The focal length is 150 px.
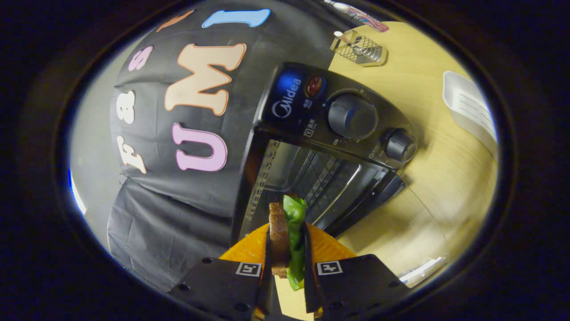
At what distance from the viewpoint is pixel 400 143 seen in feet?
0.39

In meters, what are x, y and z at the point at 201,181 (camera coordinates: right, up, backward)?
(-0.555, -0.112, -0.809)

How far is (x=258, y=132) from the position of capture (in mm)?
110

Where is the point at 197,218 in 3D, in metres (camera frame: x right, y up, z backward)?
(-0.634, -0.413, -0.812)

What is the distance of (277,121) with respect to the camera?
10.5 centimetres

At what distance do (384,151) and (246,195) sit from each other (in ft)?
0.54

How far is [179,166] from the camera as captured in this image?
0.73m

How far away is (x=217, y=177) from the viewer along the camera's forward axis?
2.683 ft

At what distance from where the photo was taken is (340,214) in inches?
9.70

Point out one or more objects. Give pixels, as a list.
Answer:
- black toaster oven [330,146]
- brown-and-green sandwich [287,236]

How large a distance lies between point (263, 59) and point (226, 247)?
1198 millimetres

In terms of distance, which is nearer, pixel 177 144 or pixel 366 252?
pixel 366 252

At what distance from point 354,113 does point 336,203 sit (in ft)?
0.70

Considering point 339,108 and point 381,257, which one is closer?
point 339,108

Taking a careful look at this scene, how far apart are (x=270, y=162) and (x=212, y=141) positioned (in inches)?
26.62

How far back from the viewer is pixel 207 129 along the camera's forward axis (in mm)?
629

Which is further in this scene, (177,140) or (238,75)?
(177,140)

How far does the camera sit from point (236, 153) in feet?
2.46
